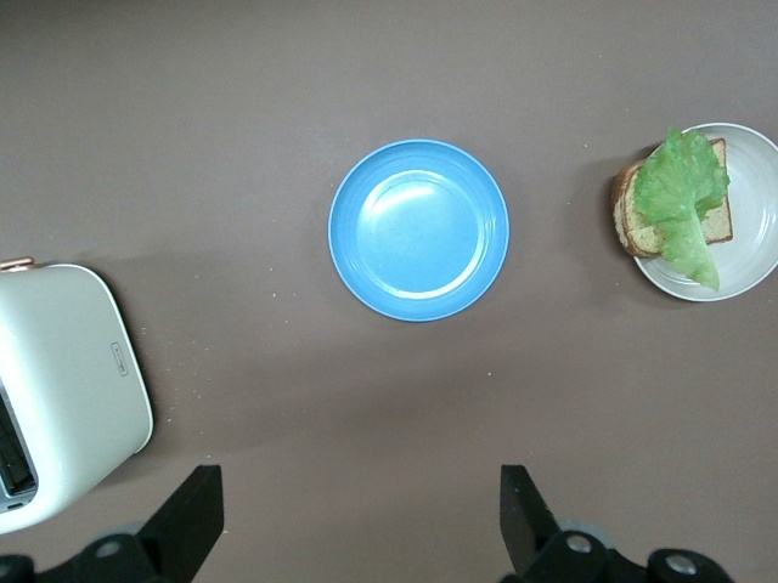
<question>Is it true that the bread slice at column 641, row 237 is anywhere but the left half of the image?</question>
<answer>yes</answer>
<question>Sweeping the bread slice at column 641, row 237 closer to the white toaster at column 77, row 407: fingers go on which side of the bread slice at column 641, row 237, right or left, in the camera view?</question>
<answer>right</answer>
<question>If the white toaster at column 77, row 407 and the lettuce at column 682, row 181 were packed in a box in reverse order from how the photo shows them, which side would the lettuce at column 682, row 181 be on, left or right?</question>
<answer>left</answer>
